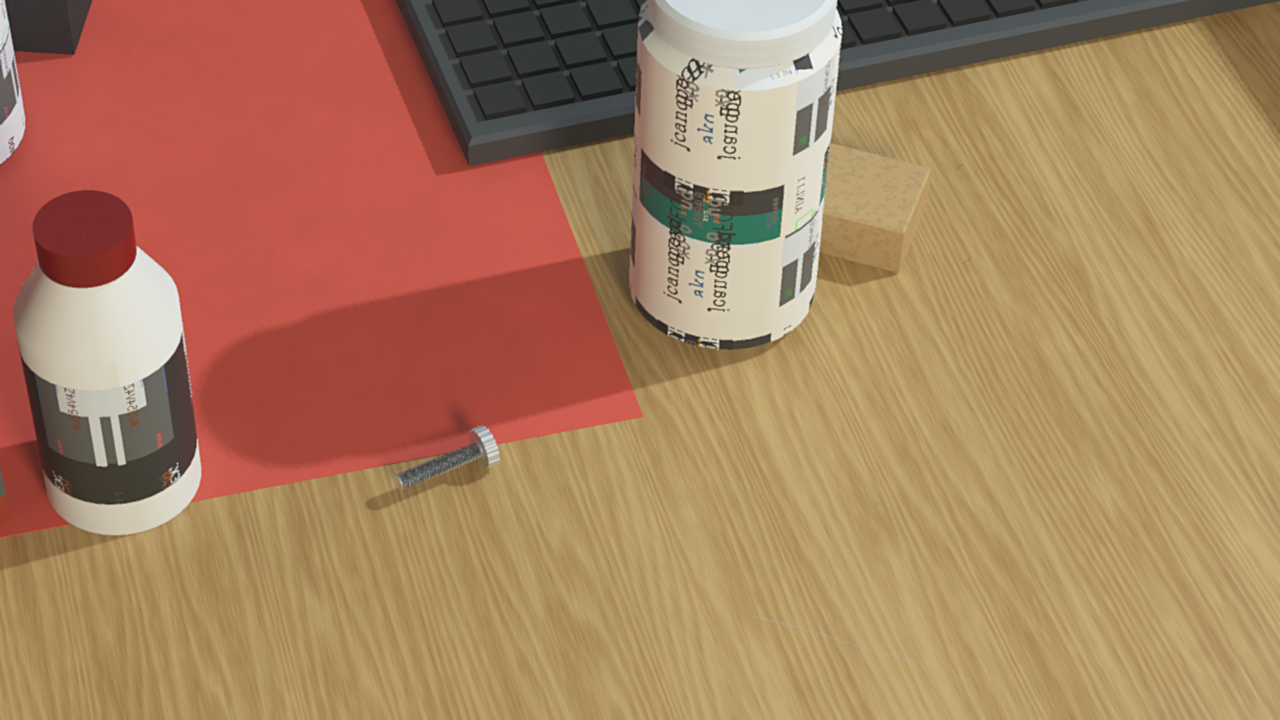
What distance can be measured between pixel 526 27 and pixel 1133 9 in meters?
0.240

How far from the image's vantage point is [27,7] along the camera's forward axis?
1.040m

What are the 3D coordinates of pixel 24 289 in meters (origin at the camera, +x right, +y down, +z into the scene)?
(-0.190, -0.022, 0.841)

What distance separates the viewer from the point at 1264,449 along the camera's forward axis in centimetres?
92.9

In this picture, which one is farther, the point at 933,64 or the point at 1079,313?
the point at 933,64

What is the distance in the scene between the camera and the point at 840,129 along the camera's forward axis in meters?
1.040

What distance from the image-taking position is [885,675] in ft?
2.813

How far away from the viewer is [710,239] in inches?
35.84

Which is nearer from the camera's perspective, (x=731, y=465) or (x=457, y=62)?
(x=731, y=465)

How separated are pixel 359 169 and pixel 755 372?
17.7 cm

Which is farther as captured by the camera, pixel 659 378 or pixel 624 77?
pixel 624 77

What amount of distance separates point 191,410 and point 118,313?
6.3cm

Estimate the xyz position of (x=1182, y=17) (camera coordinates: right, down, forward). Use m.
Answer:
(0.217, -0.137, 1.087)

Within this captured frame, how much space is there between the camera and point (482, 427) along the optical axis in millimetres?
907

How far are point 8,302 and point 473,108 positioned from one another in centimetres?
18.6

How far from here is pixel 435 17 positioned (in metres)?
1.057

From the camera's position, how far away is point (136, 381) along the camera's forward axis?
84.2 cm

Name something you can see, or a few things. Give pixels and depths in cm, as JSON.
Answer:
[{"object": "bolt", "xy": [453, 459], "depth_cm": 90.3}]
